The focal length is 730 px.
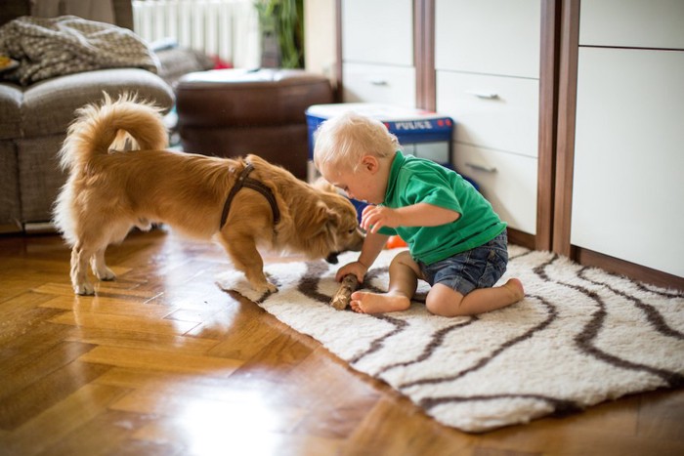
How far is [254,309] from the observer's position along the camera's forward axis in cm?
193

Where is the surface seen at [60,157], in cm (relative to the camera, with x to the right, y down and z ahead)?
(-103, -26, 267)

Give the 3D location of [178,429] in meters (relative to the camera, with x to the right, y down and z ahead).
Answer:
(-0.29, 0.35, 1.29)

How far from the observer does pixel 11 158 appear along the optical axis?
8.69 feet

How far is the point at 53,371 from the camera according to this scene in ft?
5.12

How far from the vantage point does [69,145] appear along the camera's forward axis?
213 centimetres

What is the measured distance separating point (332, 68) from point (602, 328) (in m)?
2.28

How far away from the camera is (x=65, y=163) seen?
2535mm

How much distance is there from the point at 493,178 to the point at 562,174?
13.7 inches

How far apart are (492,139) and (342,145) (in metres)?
0.84

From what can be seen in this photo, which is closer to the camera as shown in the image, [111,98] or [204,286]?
[204,286]

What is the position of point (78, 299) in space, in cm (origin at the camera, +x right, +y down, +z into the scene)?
(-74, 20, 205)

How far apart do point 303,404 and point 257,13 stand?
136 inches

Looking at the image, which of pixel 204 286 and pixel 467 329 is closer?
pixel 467 329

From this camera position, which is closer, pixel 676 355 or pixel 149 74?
pixel 676 355

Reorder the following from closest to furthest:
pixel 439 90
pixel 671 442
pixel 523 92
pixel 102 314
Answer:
pixel 671 442 → pixel 102 314 → pixel 523 92 → pixel 439 90

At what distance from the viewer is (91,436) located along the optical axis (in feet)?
4.17

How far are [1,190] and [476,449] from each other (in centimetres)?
213

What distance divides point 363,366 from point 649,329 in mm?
659

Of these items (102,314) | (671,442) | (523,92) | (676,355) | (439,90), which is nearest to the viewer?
(671,442)

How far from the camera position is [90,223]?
206 centimetres

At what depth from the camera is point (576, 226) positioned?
214 centimetres

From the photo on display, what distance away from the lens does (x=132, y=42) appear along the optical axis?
3.11 meters
